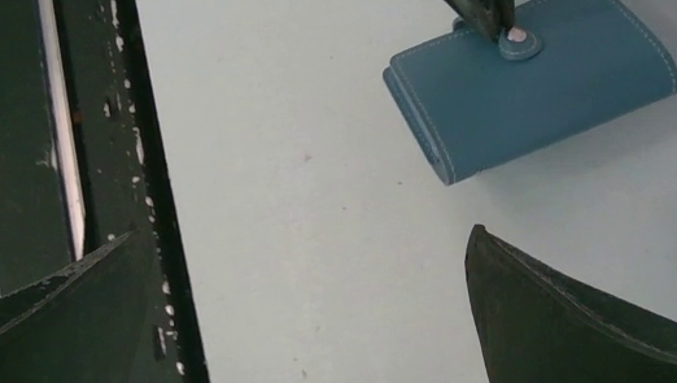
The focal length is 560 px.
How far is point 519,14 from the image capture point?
0.262 meters

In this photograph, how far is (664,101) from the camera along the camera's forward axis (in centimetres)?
27.9

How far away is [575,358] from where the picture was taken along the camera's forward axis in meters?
0.091

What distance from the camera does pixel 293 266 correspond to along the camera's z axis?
31.2cm

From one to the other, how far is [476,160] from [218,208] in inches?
6.31

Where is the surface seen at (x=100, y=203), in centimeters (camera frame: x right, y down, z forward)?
(-15.1, 0.7, 34.7)

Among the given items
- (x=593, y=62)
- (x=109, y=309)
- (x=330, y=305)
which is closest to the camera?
(x=109, y=309)

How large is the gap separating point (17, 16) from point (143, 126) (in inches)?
5.39

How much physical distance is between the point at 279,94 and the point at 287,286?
0.112 m

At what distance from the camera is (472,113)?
0.790 ft

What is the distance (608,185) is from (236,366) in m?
0.217

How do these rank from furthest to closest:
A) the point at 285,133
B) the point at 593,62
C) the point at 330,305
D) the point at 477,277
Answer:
the point at 285,133, the point at 330,305, the point at 593,62, the point at 477,277

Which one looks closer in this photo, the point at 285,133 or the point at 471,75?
the point at 471,75

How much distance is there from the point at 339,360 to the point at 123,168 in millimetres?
178

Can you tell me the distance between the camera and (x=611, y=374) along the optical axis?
8.0cm

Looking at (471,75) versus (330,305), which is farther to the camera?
(330,305)

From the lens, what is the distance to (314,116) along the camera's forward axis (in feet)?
1.059

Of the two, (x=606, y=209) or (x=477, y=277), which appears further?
(x=606, y=209)

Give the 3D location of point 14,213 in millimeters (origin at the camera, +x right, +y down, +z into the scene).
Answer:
(-214, 15, 358)

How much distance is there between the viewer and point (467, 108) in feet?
0.794

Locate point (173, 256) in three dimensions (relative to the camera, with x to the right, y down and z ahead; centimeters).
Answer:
(-10.0, 3.9, 33.3)

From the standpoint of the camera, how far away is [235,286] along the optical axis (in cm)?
31.9

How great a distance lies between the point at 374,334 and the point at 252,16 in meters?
0.202
